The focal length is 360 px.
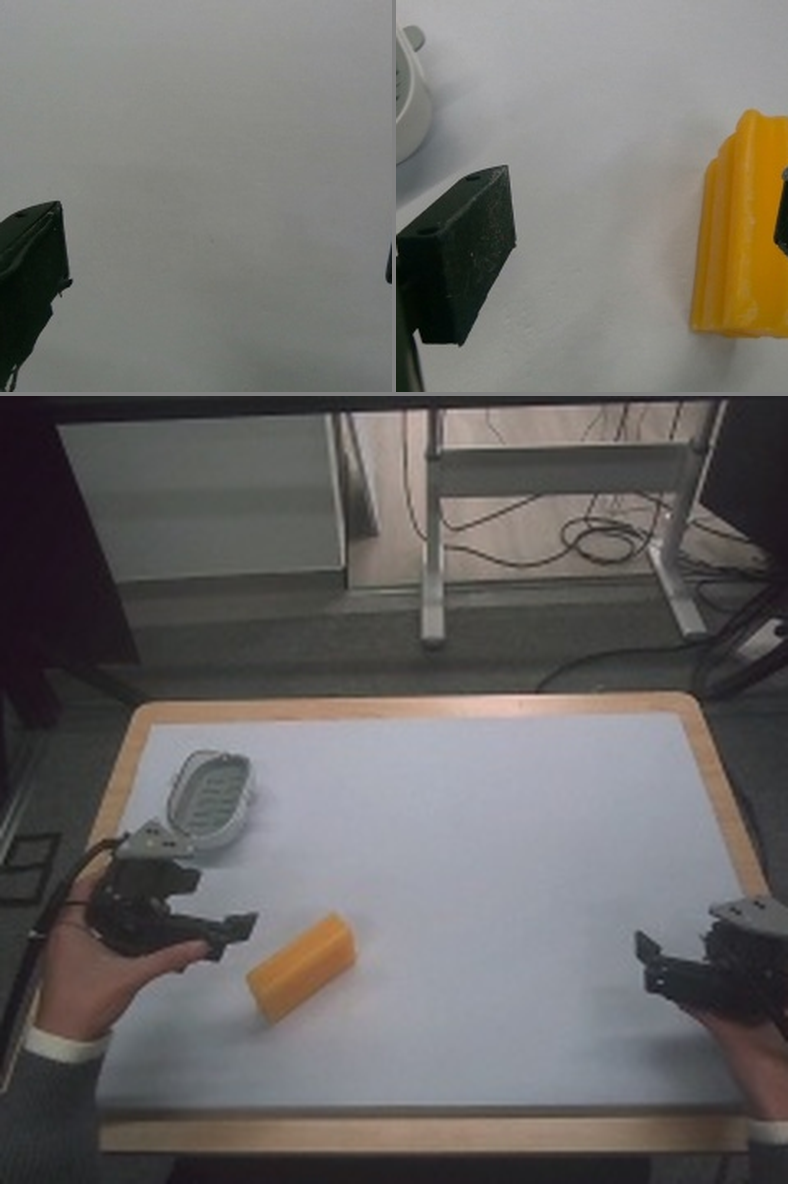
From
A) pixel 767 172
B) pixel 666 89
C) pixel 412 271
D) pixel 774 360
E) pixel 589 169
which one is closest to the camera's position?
pixel 412 271

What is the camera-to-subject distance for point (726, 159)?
18.8 cm

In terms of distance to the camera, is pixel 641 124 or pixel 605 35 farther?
pixel 605 35

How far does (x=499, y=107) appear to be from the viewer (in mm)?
258

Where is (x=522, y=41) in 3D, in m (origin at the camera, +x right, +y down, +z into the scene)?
(-0.053, -0.121, 0.282)

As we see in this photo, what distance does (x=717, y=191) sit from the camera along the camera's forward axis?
0.194 meters

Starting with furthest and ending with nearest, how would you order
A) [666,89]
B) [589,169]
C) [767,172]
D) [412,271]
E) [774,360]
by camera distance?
[666,89] > [589,169] > [774,360] > [767,172] > [412,271]

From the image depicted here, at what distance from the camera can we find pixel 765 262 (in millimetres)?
141

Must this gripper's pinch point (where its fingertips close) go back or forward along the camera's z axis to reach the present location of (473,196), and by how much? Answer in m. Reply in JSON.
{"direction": "back", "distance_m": 0.020}

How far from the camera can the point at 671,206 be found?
22.8 cm

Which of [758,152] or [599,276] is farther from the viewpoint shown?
[599,276]

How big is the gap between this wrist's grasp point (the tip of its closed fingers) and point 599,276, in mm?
117

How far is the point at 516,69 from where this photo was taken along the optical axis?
271mm

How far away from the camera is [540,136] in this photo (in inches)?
9.79

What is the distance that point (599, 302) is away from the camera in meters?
0.205

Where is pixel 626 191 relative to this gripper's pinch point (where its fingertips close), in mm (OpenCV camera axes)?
(9, 2, 125)

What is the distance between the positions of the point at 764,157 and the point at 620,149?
10.3 cm

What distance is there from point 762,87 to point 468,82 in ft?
0.729

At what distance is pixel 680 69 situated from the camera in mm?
271

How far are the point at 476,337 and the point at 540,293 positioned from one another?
0.132 feet

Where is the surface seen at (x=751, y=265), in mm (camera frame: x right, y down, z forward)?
(66, 29, 141)

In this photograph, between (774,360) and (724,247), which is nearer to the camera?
(724,247)

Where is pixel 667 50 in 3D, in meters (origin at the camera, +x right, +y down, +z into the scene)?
(0.061, -0.117, 0.279)

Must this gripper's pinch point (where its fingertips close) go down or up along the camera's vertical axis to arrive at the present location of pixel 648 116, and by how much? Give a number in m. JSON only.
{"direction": "up", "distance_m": 0.053}

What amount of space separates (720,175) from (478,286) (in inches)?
5.95

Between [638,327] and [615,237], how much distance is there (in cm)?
5.4

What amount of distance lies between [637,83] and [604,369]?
0.196 meters
